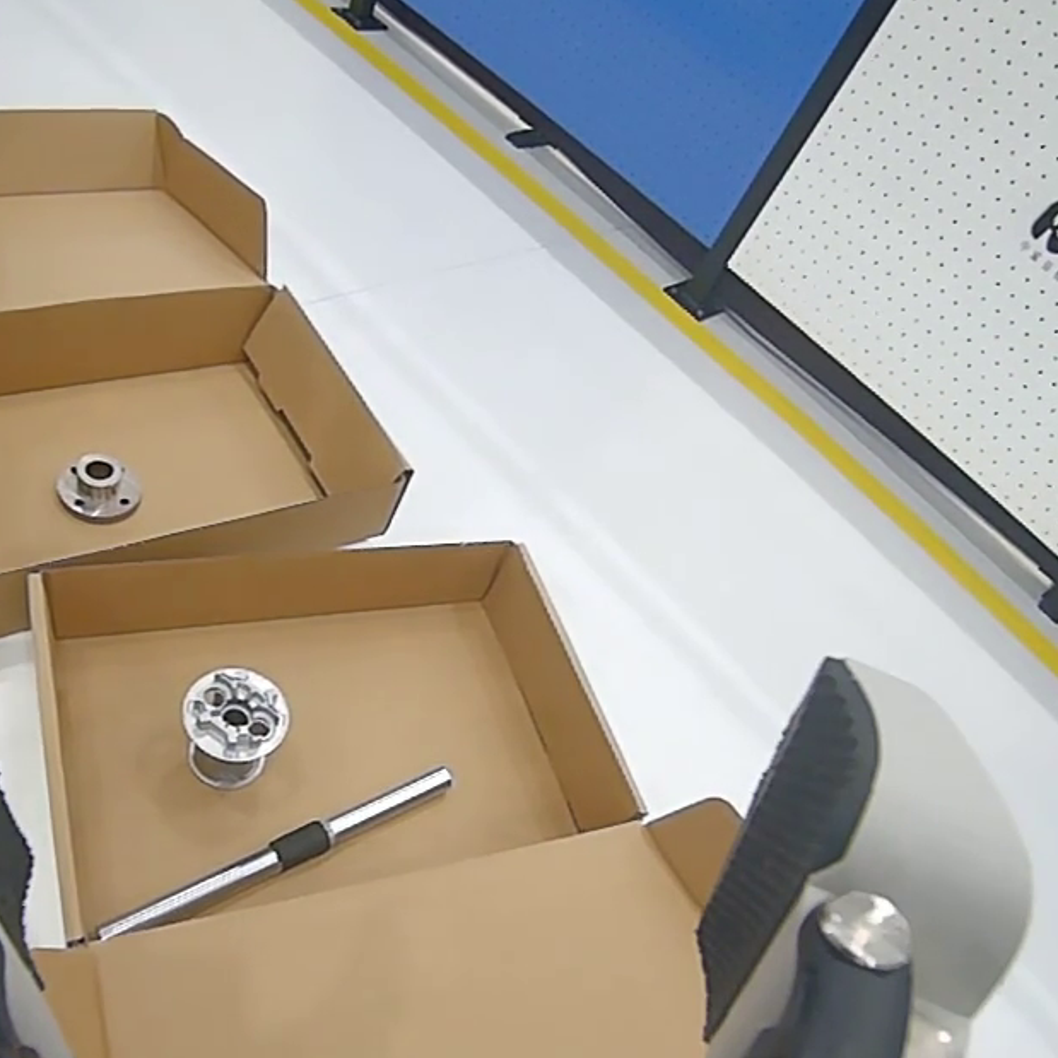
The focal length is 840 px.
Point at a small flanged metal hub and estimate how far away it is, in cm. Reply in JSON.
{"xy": [229, 713], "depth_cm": 46.3}
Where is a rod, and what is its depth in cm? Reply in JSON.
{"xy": [313, 840], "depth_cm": 46.0}
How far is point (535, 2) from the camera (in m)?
1.91
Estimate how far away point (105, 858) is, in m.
0.44
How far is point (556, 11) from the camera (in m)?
1.89
